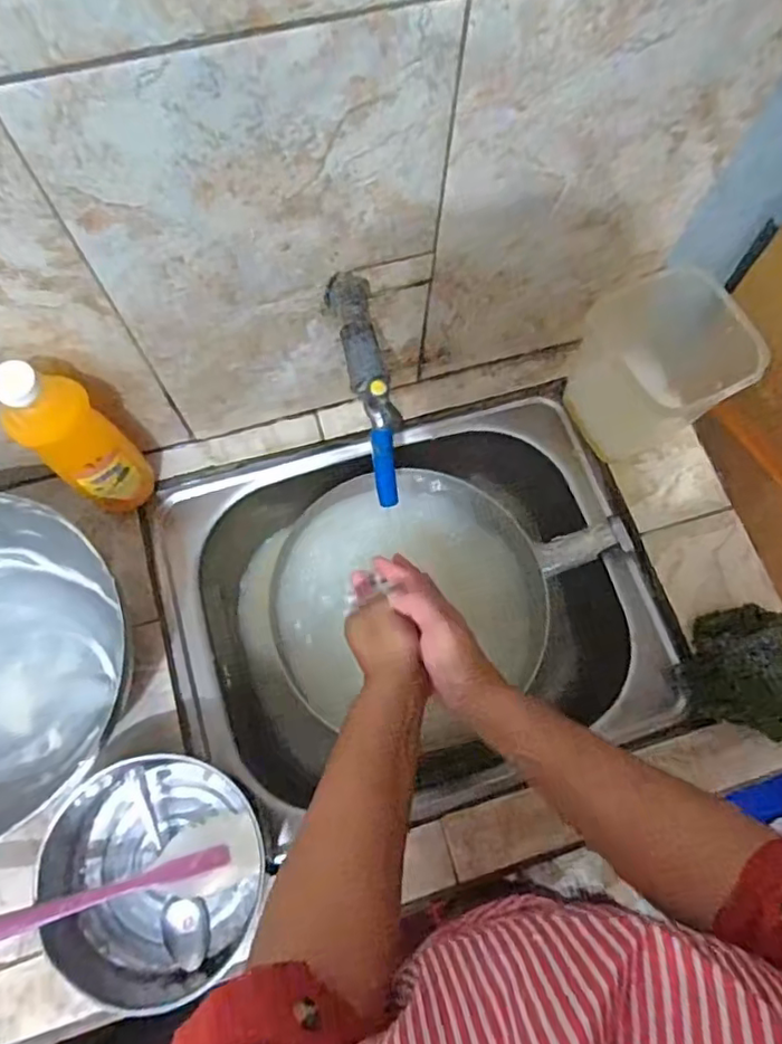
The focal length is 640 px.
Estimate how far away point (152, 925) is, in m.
0.521
